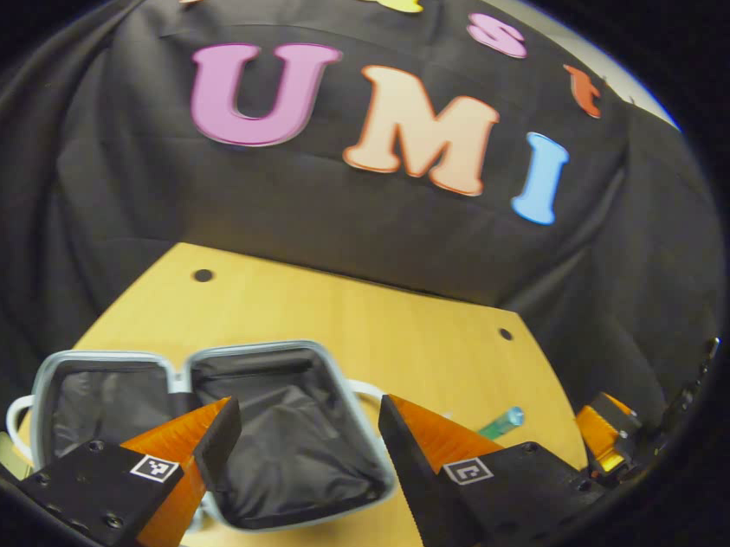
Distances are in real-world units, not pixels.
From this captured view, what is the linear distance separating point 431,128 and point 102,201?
850 mm

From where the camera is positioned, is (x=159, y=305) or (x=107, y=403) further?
(x=159, y=305)

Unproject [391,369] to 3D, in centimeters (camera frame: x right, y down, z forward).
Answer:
(5.3, 19.3, 46.9)

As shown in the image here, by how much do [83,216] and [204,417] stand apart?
0.843 metres

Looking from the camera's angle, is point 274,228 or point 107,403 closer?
point 107,403

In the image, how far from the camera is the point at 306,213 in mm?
590

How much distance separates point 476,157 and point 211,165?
580 mm

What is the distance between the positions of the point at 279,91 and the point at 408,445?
59.6cm

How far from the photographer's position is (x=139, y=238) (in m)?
0.575

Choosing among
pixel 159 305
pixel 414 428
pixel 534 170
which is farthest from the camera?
pixel 534 170

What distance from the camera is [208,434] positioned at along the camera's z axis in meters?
0.084

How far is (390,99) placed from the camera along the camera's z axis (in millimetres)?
441

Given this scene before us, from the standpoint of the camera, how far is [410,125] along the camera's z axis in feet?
1.585

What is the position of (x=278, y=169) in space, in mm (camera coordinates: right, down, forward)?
(-171, -251, 520)

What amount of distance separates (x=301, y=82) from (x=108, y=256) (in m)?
0.759

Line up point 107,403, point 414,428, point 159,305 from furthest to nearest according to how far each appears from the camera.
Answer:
point 159,305, point 107,403, point 414,428

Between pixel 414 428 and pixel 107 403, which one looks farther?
pixel 107 403

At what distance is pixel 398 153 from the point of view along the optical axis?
0.520 m

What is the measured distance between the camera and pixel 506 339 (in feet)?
2.168

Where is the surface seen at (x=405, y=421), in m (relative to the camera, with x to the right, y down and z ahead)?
(0.022, 0.077, 0.111)

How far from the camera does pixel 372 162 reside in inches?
20.83

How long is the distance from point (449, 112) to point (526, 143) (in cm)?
21.1

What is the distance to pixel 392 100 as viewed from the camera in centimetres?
44.4
